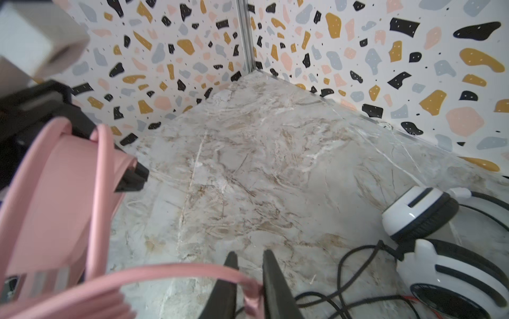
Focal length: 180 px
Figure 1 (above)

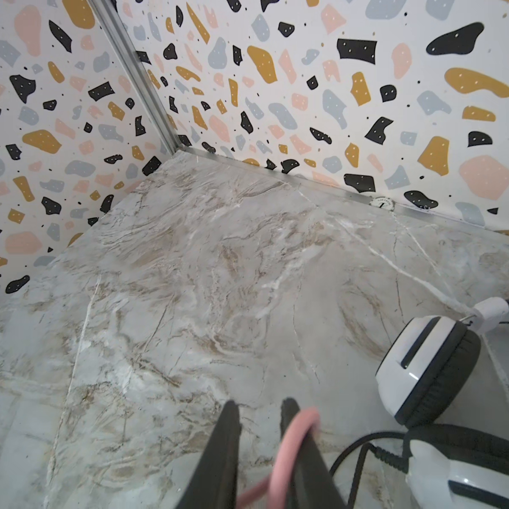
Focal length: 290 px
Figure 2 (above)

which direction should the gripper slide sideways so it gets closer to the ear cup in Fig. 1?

right

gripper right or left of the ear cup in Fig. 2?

left

